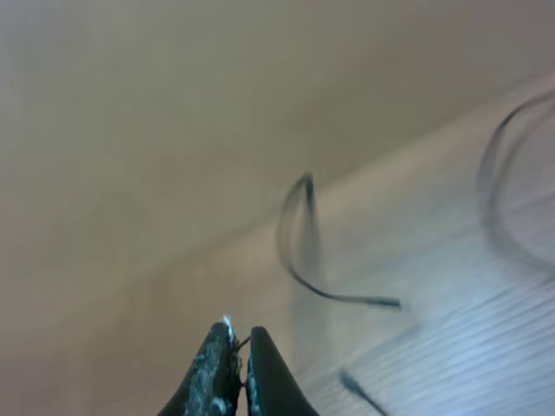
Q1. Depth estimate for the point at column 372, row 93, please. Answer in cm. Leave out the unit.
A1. 51.3

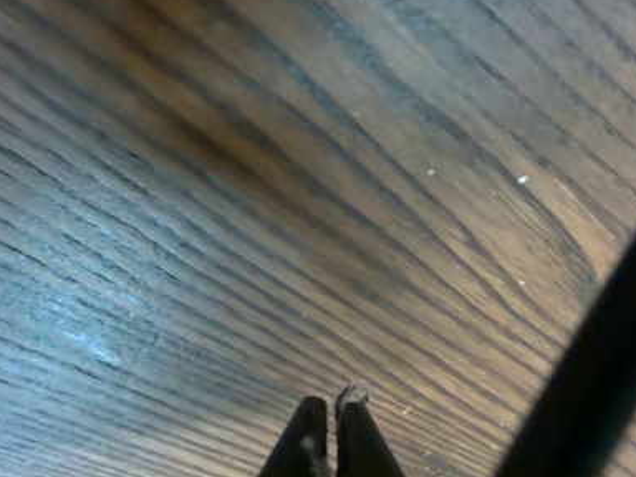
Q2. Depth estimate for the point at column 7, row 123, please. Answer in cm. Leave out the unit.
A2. 8.5

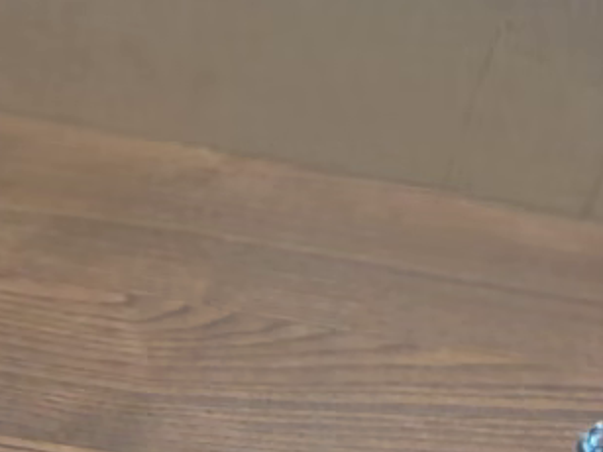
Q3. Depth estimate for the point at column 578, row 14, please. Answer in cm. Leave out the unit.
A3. 56.7

